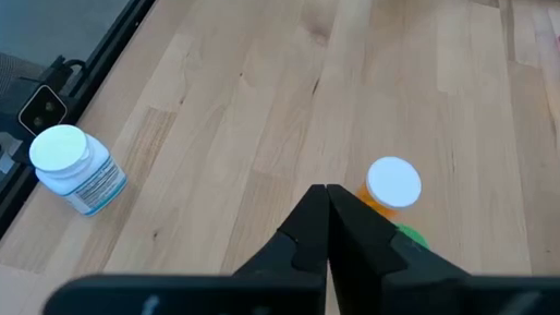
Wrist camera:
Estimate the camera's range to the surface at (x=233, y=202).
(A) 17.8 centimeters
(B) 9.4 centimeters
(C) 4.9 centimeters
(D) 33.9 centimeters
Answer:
(D) 33.9 centimeters
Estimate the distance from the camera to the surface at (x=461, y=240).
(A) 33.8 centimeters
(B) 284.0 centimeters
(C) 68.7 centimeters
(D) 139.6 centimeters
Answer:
(A) 33.8 centimeters
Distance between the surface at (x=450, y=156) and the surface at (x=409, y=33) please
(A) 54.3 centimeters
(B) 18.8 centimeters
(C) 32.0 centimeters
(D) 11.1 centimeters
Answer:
(B) 18.8 centimeters
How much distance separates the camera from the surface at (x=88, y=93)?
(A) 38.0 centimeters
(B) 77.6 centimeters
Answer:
(A) 38.0 centimeters
